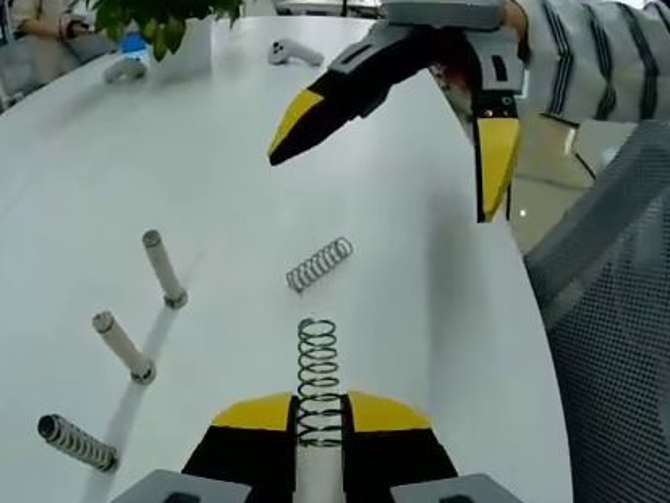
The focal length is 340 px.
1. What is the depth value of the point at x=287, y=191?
approximately 12.2 inches
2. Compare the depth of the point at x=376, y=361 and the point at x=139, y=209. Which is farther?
the point at x=139, y=209
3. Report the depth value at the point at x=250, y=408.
approximately 3.6 inches
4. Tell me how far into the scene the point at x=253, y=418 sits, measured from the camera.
approximately 3.4 inches
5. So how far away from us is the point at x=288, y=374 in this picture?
approximately 7.3 inches
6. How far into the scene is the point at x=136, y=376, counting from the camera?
approximately 6.6 inches
